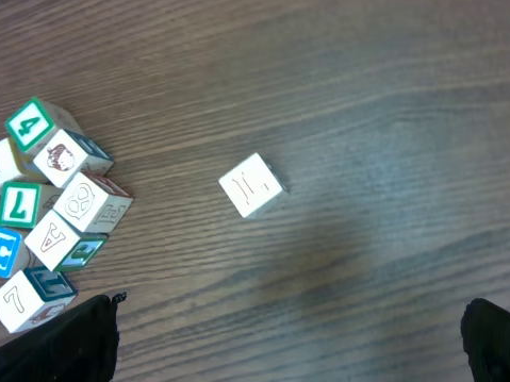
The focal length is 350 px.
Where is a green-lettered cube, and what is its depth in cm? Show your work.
Pixel: (28, 197)
Opposite edges: (27, 227), (32, 183)
Size in the image = √((32 - 27)² + (227 - 183)²) = 44 px
Physical size ≈ 3.0 cm
Depth = focal length × physical size / size in the image = 350 × 3.0 / 44 = 23.9 cm
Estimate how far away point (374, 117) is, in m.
0.237
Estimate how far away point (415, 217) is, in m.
0.226
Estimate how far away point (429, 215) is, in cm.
22.5
